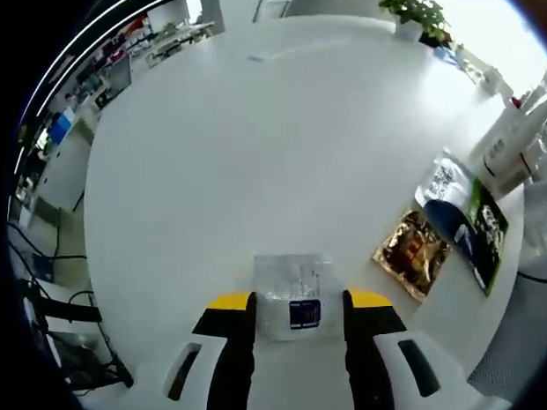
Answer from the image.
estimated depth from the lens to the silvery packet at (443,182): 5.3 inches
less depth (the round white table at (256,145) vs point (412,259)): Point (412,259)
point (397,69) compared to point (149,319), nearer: Point (149,319)
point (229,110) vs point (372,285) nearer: Point (372,285)
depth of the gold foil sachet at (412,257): 4.6 inches
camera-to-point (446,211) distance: 4.8 inches
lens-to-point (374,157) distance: 6.3 inches
